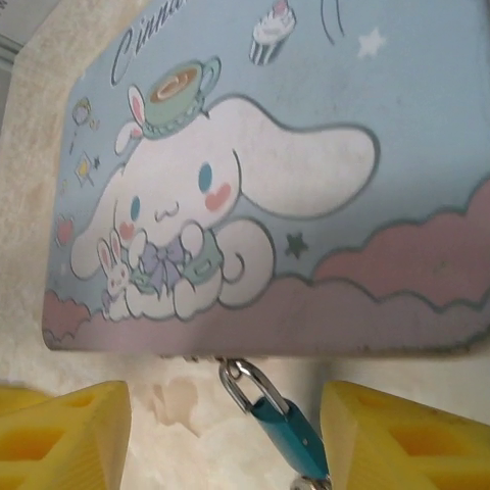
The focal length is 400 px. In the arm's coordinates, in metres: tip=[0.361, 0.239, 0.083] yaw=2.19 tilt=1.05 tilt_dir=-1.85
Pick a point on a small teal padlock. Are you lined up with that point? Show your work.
Small teal padlock: pixel (293, 433)
Where the gripper would land if it went straight down: (226, 401)
Gap right in the image ≈ -0.016 m (as if seen from straight overhead; perspective puts the point's pixel right of the landing spot)
Gap up in the image ≈ -0.013 m
Image right, in the arm's axes = (cos(yaw), sin(yaw)) = (cos(2.19), sin(2.19)) = (-0.580, 0.814)
Image up, in the arm's axes = (-sin(yaw), cos(yaw)) = (-0.814, -0.580)
Move = gap right × image right + gap up × image up = -0.016 × (-0.580, 0.814) + (-0.013) × (-0.814, -0.580) = (0.020, -0.005) m
Goal = tip + move = (0.361, 0.239) + (0.020, -0.005) = (0.381, 0.234) m
Distance to move = √(0.020² + (-0.005)²) = 0.021 m
Lined up (within 0.02 m)? 0.021 ≥ 0.02, so no
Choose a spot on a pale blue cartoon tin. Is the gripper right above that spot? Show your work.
Pale blue cartoon tin: pixel (326, 153)
Where the gripper would land if it went straight down: (226, 401)
Gap right in the image ≈ 0.035 m
Gap up in the image ≈ 0.049 m
Image right, in the arm's axes = (cos(yaw), sin(yaw)) = (cos(2.19), sin(2.19)) = (-0.580, 0.814)
Image up, in the arm's axes = (-sin(yaw), cos(yaw)) = (-0.814, -0.580)
Move = gap right × image right + gap up × image up = 0.035 × (-0.580, 0.814) + 0.049 × (-0.814, -0.580) = (-0.060, 0.000) m
Goal = tip + move = (0.361, 0.239) + (-0.060, 0.000) = (0.301, 0.239) m
Distance to move = √((-0.060)² + 0.000²) = 0.060 m
Lined up (within 0.02 m)? 0.060 ≥ 0.02, so no
